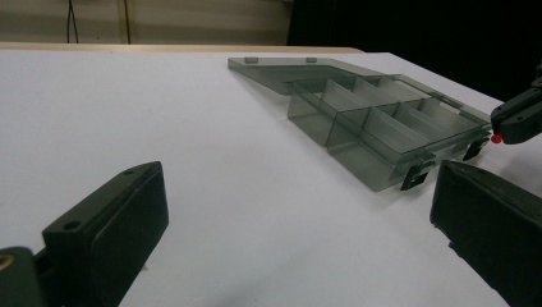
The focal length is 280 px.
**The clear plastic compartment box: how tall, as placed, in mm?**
42mm

